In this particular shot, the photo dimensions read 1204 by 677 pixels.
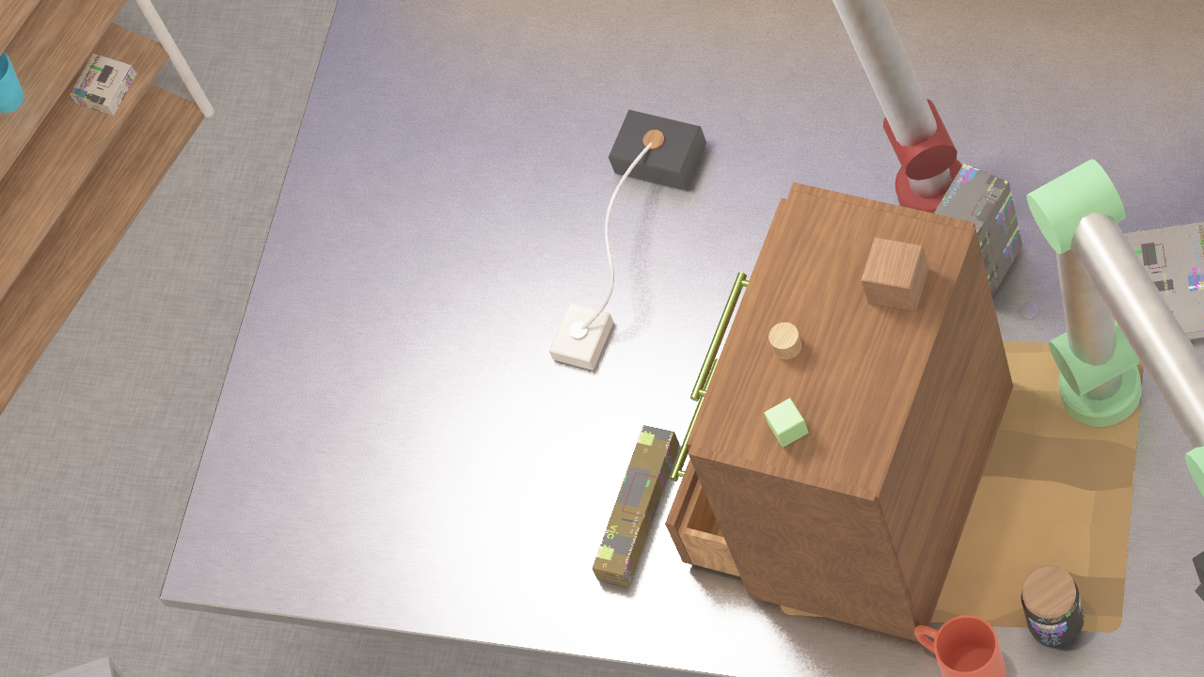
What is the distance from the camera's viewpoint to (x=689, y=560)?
14.243 ft

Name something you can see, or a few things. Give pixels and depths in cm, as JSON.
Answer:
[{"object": "box", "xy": [636, 506], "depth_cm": 438.0}, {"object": "jar", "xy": [1052, 606], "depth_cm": 414.2}]

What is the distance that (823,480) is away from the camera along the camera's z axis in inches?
154.77

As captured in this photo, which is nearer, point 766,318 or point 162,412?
point 766,318

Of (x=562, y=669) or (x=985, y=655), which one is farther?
(x=562, y=669)

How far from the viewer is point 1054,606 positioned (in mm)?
4141

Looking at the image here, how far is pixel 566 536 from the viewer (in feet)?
14.505

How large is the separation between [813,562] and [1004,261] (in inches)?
20.74

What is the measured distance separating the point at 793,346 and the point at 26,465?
2072 mm

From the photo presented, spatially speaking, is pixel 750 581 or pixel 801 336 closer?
pixel 801 336

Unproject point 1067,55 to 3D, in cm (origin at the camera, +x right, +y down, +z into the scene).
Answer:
(59.8, -36.4, 459.1)

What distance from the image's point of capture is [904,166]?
4.395m

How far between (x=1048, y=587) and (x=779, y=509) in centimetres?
35.5

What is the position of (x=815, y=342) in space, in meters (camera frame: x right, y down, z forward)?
(0.240, 0.005, 4.013)

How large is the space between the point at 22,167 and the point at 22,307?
24.7 centimetres

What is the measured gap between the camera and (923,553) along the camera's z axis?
4.155m

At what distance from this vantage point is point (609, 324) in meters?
4.536

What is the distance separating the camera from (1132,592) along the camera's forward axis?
166.61 inches
